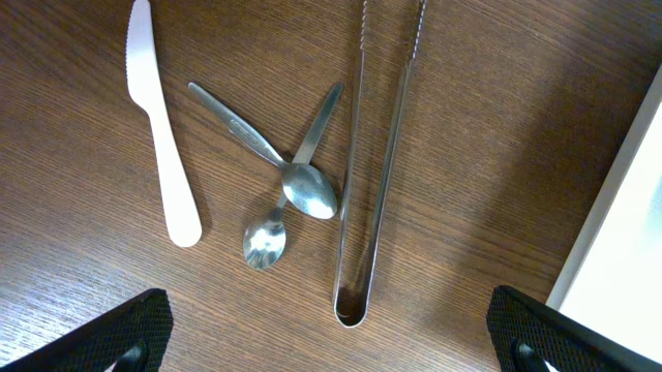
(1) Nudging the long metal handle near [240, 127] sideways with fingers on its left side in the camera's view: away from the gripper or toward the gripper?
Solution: toward the gripper
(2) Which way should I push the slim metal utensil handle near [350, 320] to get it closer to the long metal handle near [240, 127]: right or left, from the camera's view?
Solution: left
